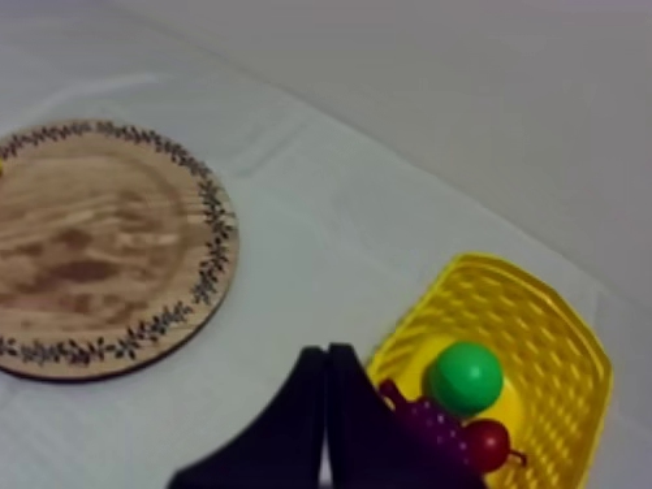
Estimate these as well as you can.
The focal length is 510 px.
the small red fruit at x=487, y=446 distance to camera - 0.361m.
pixel of the board - x=93, y=260
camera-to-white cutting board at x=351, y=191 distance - Not found.
measured depth of the basket at x=548, y=325 - 0.420m.
